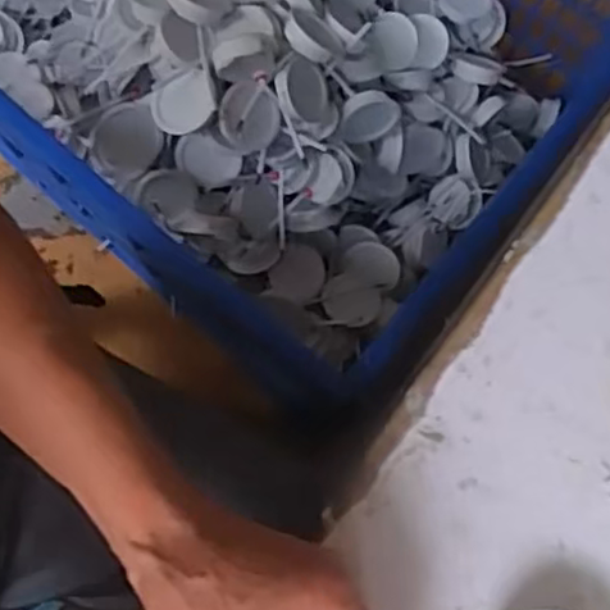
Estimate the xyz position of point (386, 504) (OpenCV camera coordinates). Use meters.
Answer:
(0.038, 0.091, 0.406)

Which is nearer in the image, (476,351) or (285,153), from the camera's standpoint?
(476,351)

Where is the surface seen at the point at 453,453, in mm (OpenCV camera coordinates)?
(71, 69, 413)

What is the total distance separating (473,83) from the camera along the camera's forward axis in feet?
3.573

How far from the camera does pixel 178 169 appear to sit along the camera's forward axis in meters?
0.952

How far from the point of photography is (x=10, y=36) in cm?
113.3

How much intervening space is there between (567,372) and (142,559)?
0.223 meters

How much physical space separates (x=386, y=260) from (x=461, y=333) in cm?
63.5

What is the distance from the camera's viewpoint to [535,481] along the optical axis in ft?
1.351

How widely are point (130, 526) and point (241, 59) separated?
0.619 meters

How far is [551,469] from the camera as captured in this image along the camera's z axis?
414 millimetres

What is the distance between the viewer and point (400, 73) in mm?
1040

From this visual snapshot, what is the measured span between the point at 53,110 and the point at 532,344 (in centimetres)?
81.0

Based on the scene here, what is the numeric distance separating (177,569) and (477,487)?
0.507ft

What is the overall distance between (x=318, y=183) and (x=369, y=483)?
0.623 metres

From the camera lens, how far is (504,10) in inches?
44.70

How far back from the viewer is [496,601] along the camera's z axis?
0.397 metres

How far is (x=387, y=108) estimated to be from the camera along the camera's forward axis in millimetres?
964

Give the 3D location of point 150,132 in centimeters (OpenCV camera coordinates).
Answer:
(-17.6, -19.9, 94.6)
